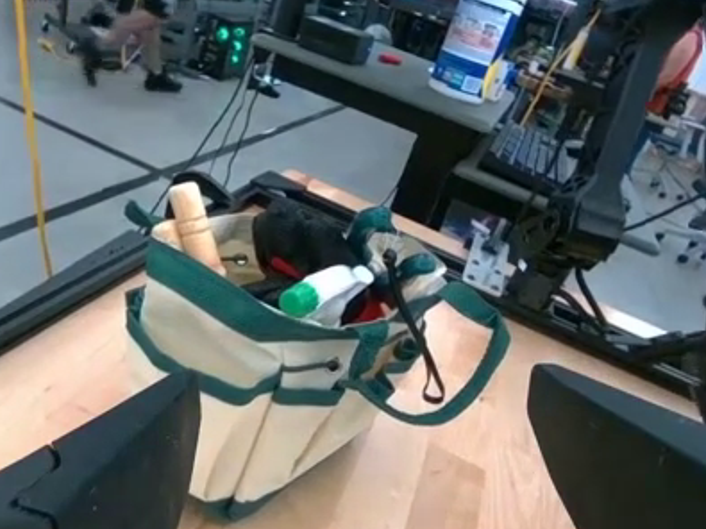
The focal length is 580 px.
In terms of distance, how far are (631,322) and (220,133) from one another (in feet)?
10.478

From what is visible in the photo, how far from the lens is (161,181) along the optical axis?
275.2cm

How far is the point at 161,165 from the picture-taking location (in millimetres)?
2923

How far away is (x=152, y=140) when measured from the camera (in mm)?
3169

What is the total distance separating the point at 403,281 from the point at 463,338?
308mm

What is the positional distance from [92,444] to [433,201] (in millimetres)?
1003

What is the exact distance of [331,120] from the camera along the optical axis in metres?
4.367

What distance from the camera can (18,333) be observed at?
1.287 feet

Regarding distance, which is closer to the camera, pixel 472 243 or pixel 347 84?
pixel 472 243

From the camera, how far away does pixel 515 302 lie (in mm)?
704

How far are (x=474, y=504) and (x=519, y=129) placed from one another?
97.3 cm

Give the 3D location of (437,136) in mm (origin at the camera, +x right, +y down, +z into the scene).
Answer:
(140, -216, 1005)

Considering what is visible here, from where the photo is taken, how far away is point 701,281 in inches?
152.20

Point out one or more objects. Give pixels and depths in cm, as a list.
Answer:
- wooden handle (192, 224): 31.2 cm
- green spray bottle (329, 290): 29.2 cm
- bag (267, 361): 27.7 cm

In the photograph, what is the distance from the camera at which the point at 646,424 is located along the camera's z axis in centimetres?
8.1

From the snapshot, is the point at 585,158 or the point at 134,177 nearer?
the point at 585,158

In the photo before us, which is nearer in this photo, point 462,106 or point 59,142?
point 462,106

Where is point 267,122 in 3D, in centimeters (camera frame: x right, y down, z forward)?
(-58.6, -95.8, 391.0)
